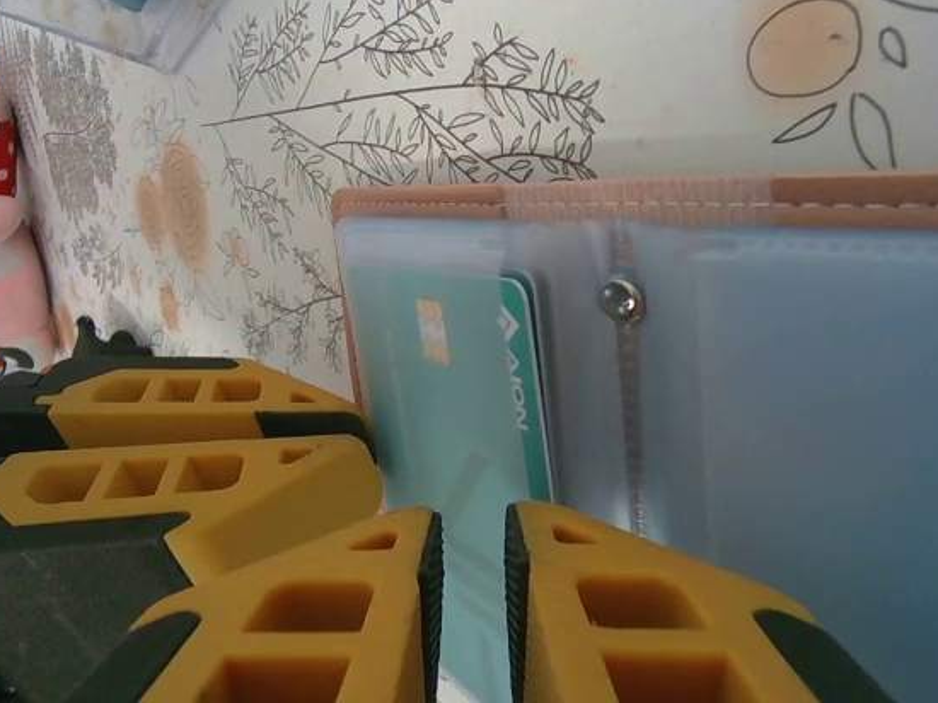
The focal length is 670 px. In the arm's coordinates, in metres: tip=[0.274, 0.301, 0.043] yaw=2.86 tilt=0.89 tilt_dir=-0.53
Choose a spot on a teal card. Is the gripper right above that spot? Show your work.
Teal card: at (444, 340)
Where the gripper would land: (560, 492)
Error right in the image ~ -0.025 m
Error up in the image ~ 0.019 m
Image right, in the arm's axes = (cos(yaw), sin(yaw)) = (cos(2.86), sin(2.86)) = (-0.961, 0.278)
Image up, in the arm's axes = (-sin(yaw), cos(yaw)) = (-0.278, -0.961)
Move = error right * image right + error up * image up = -0.025 * (-0.961, 0.278) + 0.019 * (-0.278, -0.961) = (0.019, -0.025) m
Target = tip + move = (0.274, 0.301) + (0.019, -0.025) = (0.293, 0.276) m
Length of the move = sqrt(0.019**2 + (-0.025)**2) = 0.031 m
Lined up (within 0.02 m)? 0.031 >= 0.02, so no
